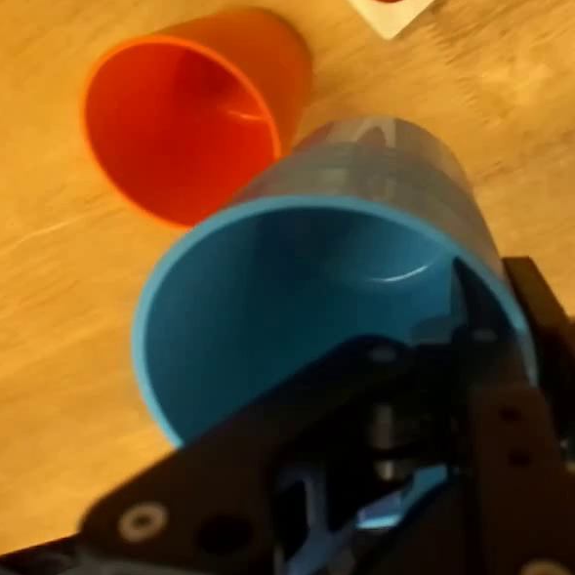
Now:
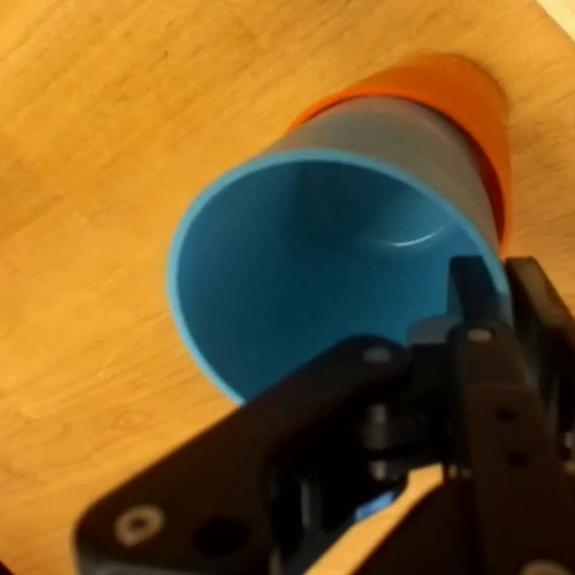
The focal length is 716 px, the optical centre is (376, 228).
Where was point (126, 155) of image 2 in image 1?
out of view
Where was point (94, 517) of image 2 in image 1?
on the gripper
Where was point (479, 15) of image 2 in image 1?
out of view
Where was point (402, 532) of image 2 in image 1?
on the gripper
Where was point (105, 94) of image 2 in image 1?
out of view
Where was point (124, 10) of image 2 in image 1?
out of view
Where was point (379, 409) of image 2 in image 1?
on the gripper
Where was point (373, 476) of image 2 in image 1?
on the gripper
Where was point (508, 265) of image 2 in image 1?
on the gripper
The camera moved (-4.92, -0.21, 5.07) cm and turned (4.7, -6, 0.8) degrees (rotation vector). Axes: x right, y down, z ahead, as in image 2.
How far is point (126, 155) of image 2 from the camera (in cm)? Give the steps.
Same point in image 1: out of view, so can't triangulate
Estimated depth ≈ 34.8 cm
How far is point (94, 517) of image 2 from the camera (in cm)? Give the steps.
Same point in image 1: it moves with the camera, so can't triangulate
Estimated depth ≈ 8.3 cm
